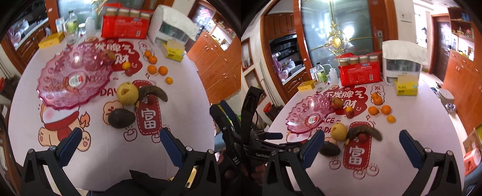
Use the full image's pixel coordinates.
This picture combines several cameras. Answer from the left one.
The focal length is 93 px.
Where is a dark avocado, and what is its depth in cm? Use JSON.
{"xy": [121, 118], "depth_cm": 24.5}
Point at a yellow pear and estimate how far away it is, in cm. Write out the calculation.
Position in the image: (127, 93)
Edge pixels: (127, 82), (127, 105)
Apparent size = 105 − 82 = 23 px
Real size ≈ 7.0 cm
Depth = focal length × real size / apparent size = 93 × 7.0 / 23 = 28.3 cm
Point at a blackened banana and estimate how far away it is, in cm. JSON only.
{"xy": [153, 92], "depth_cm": 31.8}
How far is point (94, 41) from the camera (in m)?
0.449
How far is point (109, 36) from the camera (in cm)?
44.2
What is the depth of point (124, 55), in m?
0.411
